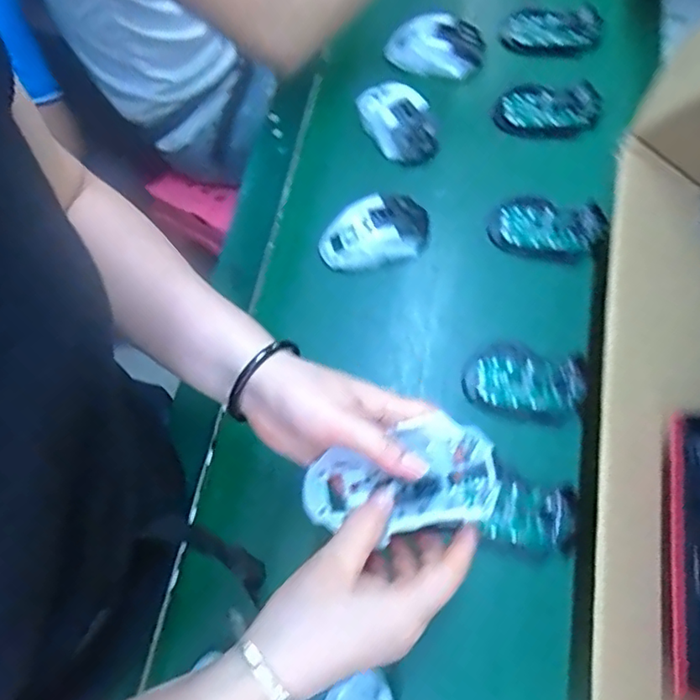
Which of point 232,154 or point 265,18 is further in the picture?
point 232,154

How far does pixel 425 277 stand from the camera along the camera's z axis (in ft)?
1.992

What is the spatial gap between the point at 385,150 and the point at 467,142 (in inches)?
3.93

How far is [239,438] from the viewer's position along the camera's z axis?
566 mm

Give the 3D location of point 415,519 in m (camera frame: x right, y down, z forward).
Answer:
(0.038, 0.099, 0.335)

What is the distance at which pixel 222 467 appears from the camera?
0.571 meters

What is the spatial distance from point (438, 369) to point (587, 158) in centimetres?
30.2

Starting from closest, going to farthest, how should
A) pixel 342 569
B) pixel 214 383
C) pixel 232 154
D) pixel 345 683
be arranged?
pixel 342 569
pixel 214 383
pixel 345 683
pixel 232 154

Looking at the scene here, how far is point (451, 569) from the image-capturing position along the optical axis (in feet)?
1.024

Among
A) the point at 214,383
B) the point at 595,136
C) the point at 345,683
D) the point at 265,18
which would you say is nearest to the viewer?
the point at 214,383

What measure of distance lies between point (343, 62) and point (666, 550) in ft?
2.148

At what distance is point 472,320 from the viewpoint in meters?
0.579

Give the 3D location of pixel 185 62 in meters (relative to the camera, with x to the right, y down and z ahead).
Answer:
(-0.223, -0.389, 0.776)

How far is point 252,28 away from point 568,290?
0.417 metres

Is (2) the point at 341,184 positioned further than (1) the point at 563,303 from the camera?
Yes

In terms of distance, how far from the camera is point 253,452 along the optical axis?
563 mm

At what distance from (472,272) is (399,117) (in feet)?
0.653

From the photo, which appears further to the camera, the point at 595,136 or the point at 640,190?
the point at 595,136

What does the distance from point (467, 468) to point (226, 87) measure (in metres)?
0.758

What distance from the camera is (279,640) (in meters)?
0.273

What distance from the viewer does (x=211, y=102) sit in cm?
89.9

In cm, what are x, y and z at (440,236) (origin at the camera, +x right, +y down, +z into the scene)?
(9.7, -12.3, 61.9)

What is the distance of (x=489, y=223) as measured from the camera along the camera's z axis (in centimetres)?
62.1
